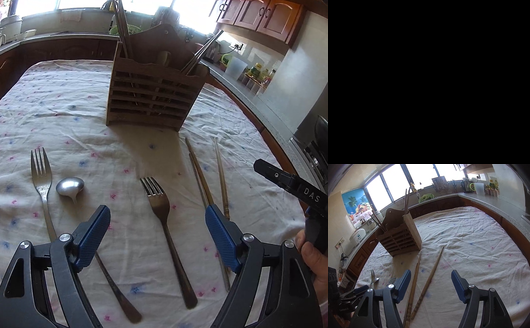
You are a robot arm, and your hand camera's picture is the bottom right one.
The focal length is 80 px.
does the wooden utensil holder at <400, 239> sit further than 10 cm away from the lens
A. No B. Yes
B. Yes

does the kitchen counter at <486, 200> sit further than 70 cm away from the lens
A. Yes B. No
B. No

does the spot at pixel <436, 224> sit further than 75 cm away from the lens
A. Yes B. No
B. No

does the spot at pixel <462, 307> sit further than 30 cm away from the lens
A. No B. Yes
A. No

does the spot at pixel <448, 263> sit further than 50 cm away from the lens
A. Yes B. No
B. No

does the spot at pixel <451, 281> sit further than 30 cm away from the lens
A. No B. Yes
A. No

